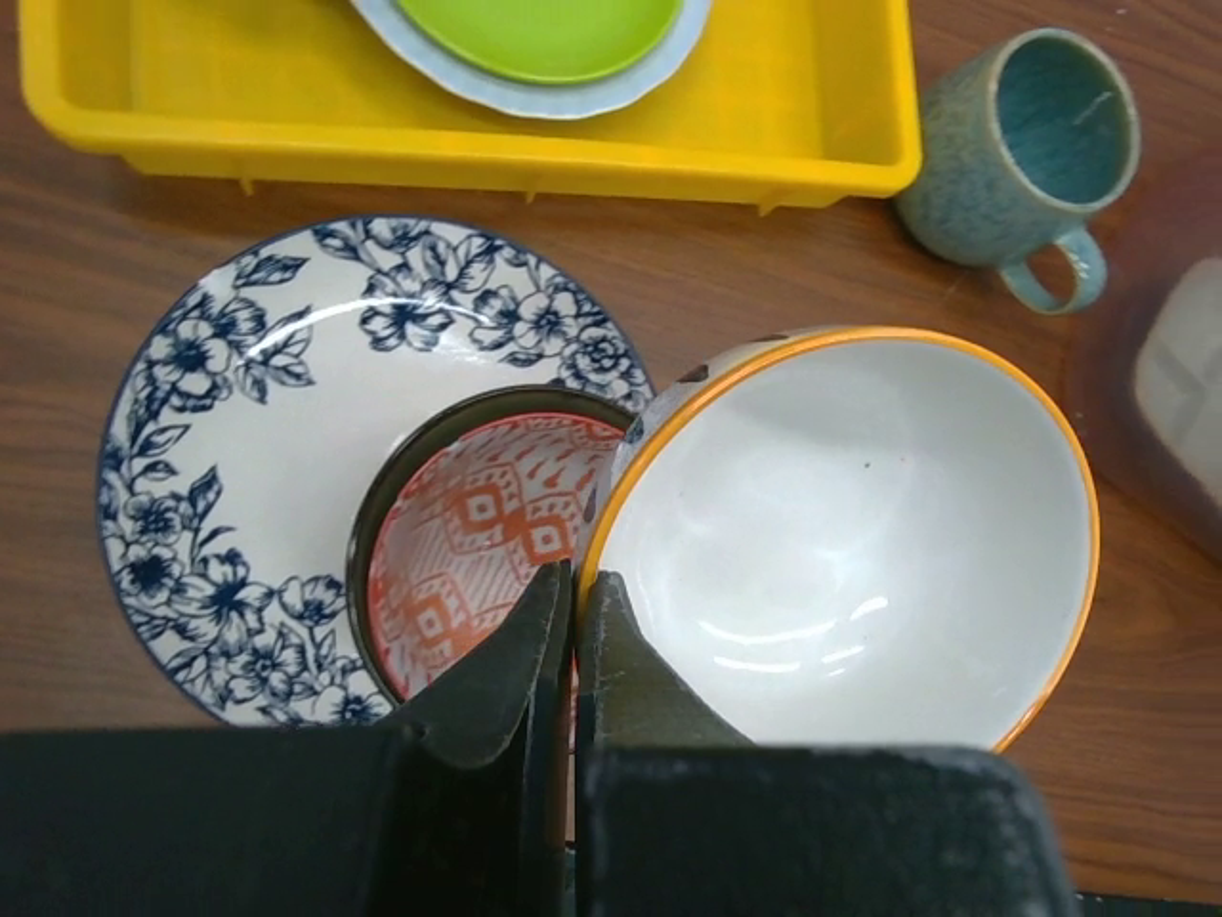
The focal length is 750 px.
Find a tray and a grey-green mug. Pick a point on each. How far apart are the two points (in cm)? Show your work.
Tray: pixel (791, 106), depth: about 41.0 cm
Grey-green mug: pixel (1033, 134), depth: about 42.3 cm
Difference in the image plane: about 14.3 cm
Depth difference = 42.3 - 41.0 = 1.3 cm
Distance = sqrt(difference in the image plane^2 + depth difference^2) = sqrt(14.3^2 + 1.3^2) = 14.4 cm
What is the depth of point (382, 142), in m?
0.294
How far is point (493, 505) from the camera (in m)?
0.293
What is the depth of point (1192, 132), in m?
0.498
